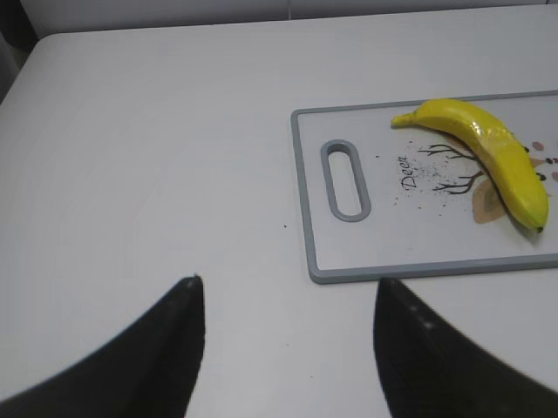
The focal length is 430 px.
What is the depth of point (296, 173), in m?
0.446
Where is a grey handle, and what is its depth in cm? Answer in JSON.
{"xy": [336, 145], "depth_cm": 46.5}
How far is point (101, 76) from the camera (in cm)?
56.9
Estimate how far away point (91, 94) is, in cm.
54.5
